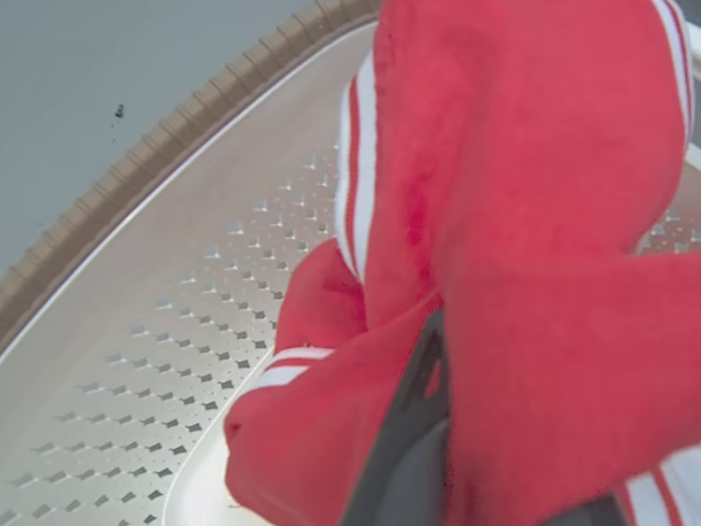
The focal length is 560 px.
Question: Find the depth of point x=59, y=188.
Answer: About 0.375 meters

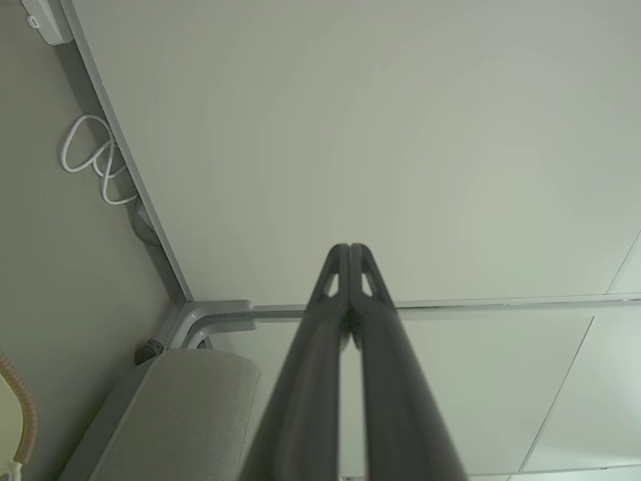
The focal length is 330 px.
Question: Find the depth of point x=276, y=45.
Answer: About 0.560 meters

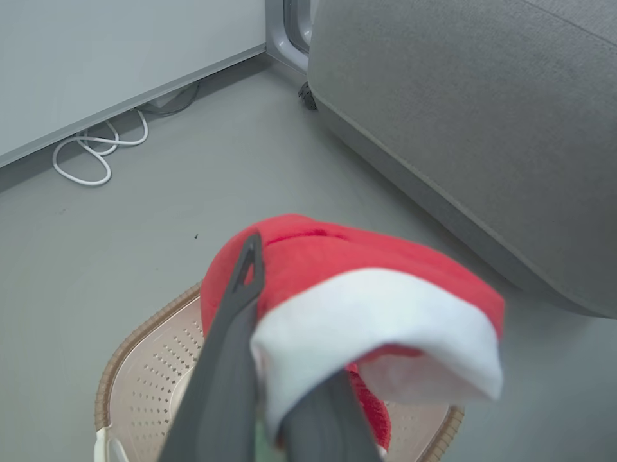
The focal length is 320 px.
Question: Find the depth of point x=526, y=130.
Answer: About 0.311 meters

